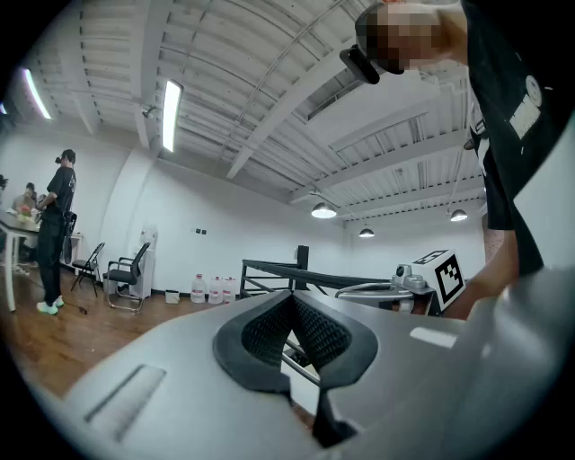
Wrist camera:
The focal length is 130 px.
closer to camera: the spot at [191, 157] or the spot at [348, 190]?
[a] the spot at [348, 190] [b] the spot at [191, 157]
b
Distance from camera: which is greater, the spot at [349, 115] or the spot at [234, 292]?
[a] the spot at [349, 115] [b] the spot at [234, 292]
b
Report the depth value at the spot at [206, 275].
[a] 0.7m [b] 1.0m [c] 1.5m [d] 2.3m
d
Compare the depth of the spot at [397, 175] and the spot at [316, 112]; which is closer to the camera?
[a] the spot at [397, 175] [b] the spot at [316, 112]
b
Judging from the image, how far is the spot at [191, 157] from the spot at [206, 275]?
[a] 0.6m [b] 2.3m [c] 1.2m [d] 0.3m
b
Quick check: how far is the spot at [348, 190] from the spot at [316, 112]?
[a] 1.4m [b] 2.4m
b
